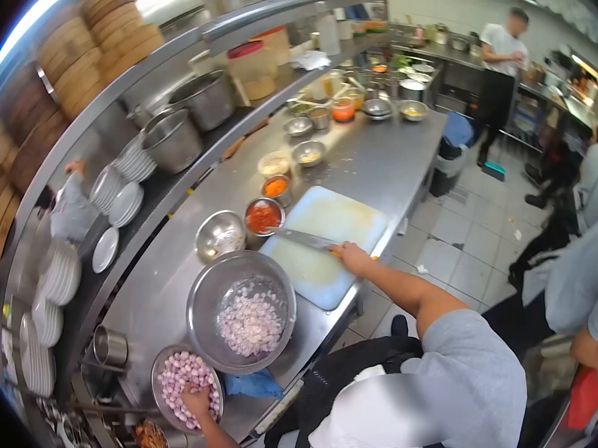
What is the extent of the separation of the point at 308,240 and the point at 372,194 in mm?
318

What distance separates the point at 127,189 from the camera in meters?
0.41

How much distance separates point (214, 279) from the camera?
72.9 centimetres

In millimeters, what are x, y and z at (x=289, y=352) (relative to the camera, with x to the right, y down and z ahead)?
(-36, 417, 663)

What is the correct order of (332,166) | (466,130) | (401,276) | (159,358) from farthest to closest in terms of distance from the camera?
(466,130) > (332,166) > (159,358) > (401,276)

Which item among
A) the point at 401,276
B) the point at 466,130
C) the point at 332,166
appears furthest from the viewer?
the point at 466,130

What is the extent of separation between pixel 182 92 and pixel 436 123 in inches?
48.82

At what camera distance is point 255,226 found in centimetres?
87.9

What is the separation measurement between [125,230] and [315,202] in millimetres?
631

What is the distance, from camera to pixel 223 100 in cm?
50.2

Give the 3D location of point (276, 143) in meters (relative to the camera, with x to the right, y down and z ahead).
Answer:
(-0.131, -0.446, 1.217)

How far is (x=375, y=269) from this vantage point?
21.36 inches

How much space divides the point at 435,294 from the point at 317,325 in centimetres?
39.9

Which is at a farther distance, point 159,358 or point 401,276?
point 159,358

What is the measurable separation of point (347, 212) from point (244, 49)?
60.2 centimetres

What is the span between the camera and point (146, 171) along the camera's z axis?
0.44 m

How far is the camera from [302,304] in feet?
2.32

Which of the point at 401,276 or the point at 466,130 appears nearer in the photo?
the point at 401,276

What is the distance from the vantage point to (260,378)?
1.957ft

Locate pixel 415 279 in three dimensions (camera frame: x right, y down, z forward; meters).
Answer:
(0.240, 0.118, 0.426)

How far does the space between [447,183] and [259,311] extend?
5.649ft

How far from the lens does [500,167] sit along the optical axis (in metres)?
1.47
